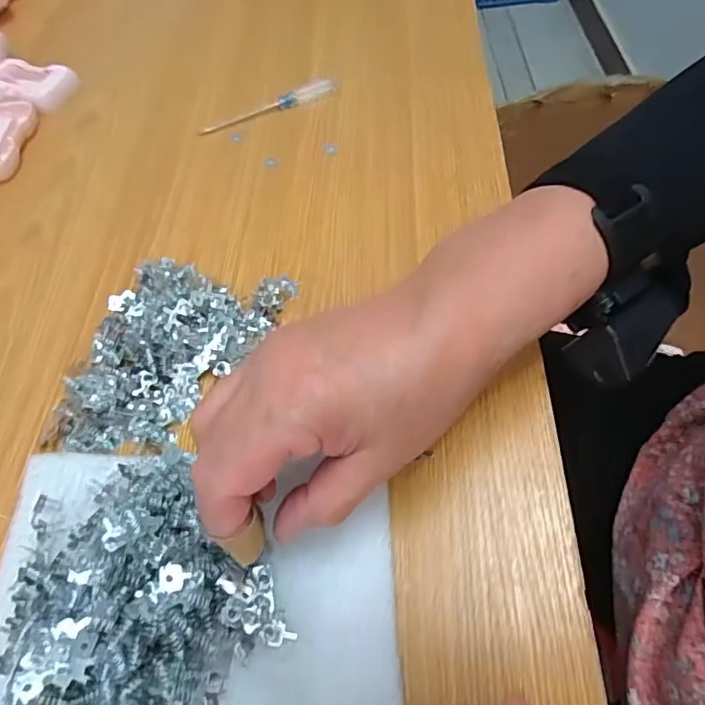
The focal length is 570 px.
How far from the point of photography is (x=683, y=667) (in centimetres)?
27.1

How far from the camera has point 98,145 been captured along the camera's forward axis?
462 mm

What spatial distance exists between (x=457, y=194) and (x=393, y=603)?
0.271 metres

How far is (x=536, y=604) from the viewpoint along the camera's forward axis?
248 millimetres

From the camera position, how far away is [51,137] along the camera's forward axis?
47.0cm

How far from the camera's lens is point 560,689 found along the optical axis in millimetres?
230

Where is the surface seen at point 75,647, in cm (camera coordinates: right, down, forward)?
(-11.0, 11.7, 23.0)

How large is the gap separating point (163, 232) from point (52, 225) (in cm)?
8.6

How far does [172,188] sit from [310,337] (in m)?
0.266

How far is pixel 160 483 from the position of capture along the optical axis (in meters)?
0.272

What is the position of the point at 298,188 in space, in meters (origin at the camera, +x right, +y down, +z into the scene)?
(-0.040, -0.122, 0.416)

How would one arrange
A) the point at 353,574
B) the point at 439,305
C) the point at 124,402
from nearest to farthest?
1. the point at 439,305
2. the point at 353,574
3. the point at 124,402

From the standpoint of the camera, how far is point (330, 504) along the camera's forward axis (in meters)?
0.234

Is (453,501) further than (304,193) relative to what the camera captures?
No

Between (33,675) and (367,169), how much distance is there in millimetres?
349

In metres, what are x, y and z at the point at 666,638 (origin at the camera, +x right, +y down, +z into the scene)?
(0.162, 0.147, 0.297)

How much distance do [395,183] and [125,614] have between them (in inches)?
12.25

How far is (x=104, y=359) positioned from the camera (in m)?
0.331

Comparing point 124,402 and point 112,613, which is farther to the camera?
point 124,402

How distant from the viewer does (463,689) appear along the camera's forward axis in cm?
23.0

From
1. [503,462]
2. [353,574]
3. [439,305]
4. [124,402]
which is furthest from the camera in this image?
[124,402]

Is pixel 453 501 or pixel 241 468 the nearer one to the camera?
pixel 241 468

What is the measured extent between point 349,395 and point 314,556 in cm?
9.4
